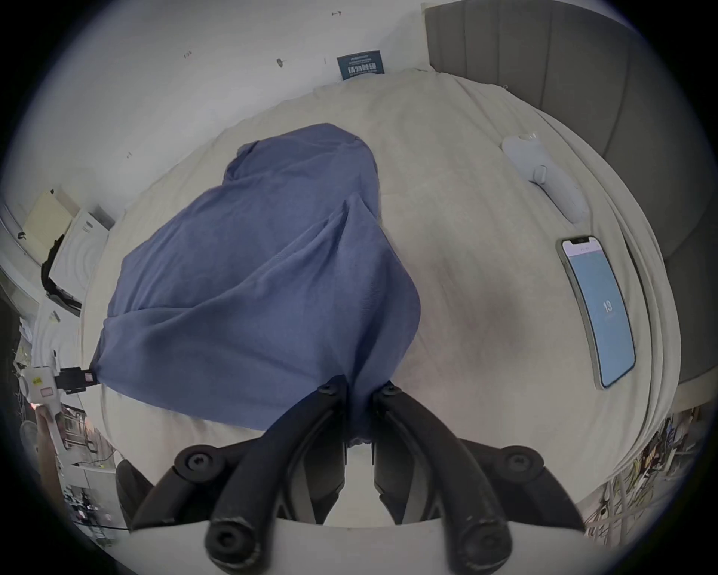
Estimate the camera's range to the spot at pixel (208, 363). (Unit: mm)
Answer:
162 millimetres
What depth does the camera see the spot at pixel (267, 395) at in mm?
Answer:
148 millimetres
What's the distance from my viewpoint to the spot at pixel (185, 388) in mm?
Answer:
155 millimetres
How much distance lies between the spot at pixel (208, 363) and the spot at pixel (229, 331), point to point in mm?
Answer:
41 millimetres
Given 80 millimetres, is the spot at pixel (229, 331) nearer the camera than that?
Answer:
no
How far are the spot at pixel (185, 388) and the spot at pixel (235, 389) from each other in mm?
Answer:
73 millimetres
